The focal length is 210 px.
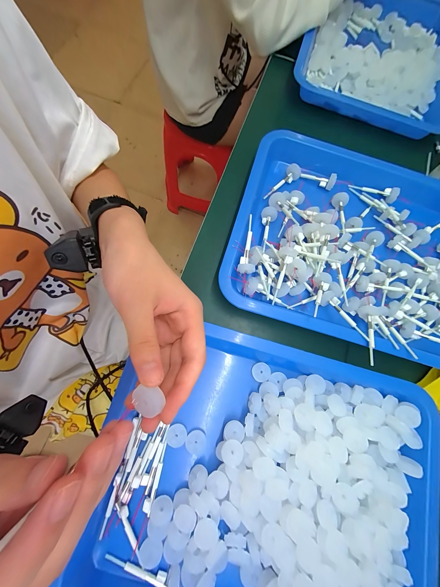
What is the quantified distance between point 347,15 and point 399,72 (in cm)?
19.0

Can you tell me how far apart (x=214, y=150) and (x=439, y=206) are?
0.69 m

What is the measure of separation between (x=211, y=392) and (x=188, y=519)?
0.353 ft

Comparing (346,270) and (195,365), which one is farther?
(346,270)

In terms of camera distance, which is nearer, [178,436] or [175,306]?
[175,306]

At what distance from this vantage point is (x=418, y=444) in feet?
0.67

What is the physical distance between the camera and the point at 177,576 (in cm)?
17.8

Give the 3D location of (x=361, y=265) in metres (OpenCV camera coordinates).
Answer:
(0.184, -0.035, 0.270)

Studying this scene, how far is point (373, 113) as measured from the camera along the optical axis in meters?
0.34

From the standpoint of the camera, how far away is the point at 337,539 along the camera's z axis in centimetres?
17.6

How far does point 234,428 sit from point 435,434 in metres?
0.22

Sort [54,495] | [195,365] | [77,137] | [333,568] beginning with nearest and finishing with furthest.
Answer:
[54,495] → [195,365] → [333,568] → [77,137]

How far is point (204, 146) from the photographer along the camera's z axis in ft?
2.52

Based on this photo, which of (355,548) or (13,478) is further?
(355,548)

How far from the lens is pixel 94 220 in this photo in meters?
0.21

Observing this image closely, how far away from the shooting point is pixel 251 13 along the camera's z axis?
0.35 metres

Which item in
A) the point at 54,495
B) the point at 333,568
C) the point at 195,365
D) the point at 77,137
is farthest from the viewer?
the point at 77,137

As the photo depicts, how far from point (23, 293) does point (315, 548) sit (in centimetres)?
39.7

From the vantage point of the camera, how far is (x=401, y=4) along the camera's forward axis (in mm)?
426

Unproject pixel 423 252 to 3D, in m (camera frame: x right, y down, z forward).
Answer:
(0.279, -0.055, 0.284)

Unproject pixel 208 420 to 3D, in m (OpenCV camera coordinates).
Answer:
(-0.012, 0.139, 0.222)

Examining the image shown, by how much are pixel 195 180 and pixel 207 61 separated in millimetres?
780

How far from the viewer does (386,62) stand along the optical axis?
14.08 inches
